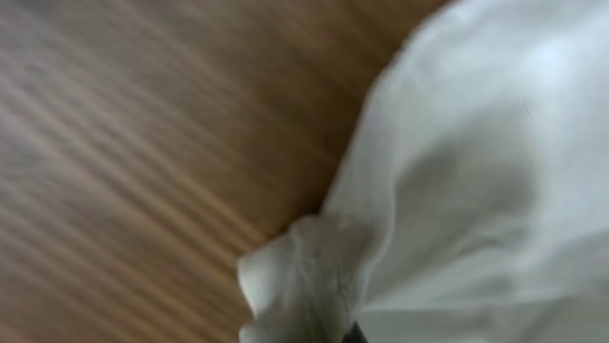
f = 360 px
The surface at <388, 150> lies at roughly 4 in from the camera.
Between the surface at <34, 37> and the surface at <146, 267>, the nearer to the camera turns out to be the surface at <34, 37>.
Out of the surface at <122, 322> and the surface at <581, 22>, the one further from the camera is the surface at <122, 322>.
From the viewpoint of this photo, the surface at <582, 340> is 5 in away.
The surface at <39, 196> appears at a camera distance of 4 in.
